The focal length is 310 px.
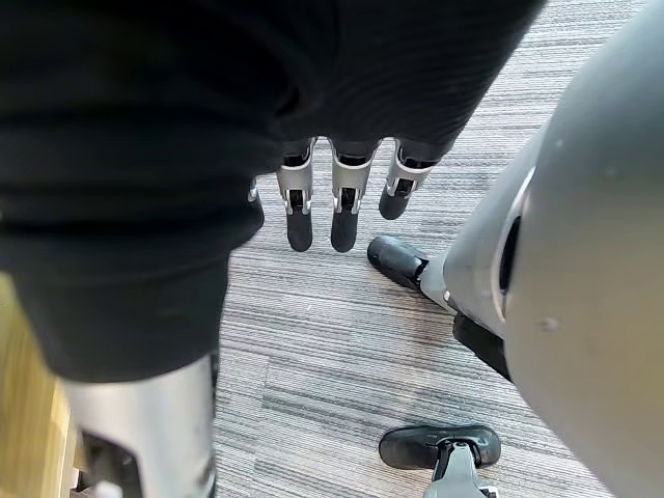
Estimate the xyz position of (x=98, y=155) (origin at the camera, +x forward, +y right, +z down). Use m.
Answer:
(0.039, -0.028, -0.013)

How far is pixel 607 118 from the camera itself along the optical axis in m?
0.06

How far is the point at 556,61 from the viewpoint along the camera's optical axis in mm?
510

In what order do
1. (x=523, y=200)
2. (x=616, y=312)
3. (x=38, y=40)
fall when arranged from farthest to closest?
(x=523, y=200) → (x=616, y=312) → (x=38, y=40)

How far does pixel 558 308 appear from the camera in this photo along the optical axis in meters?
0.08

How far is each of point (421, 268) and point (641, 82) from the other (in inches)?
18.65

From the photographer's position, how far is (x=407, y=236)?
22.24 inches

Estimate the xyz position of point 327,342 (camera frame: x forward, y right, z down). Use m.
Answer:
(0.593, 0.008, 0.152)

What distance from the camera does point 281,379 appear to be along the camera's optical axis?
61.6 cm

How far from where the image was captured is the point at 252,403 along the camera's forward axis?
63.1 centimetres

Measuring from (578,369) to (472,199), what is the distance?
1.700 feet

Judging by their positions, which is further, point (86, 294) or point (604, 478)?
point (604, 478)

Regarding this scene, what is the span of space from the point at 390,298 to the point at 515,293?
478 millimetres

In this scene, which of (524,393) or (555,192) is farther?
(524,393)

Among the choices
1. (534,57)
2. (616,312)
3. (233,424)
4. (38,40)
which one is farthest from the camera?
(233,424)

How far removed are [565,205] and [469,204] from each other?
0.51 metres

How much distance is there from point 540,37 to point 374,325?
56.1 cm

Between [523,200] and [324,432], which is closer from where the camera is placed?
[523,200]

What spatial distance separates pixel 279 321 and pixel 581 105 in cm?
59.7

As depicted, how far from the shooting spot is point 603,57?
6.5cm

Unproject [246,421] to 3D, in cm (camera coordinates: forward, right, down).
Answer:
(63.2, -15.4, 32.0)

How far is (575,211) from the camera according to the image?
0.225 ft

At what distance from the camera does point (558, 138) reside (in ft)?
0.24
